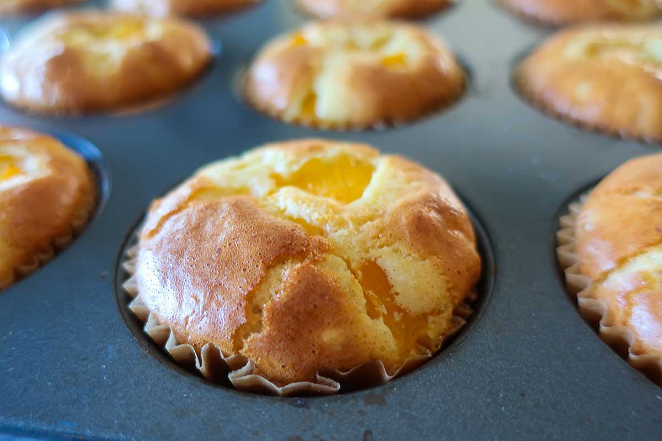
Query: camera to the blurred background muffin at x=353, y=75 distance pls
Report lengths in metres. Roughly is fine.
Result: 0.22 m
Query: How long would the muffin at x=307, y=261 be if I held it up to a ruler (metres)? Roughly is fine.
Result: 0.07 m
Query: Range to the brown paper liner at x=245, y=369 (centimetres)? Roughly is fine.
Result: 15 cm
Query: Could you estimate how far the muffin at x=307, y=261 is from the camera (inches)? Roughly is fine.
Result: 6 in
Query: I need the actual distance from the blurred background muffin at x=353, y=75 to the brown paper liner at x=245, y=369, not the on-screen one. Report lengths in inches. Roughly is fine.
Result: 4 in
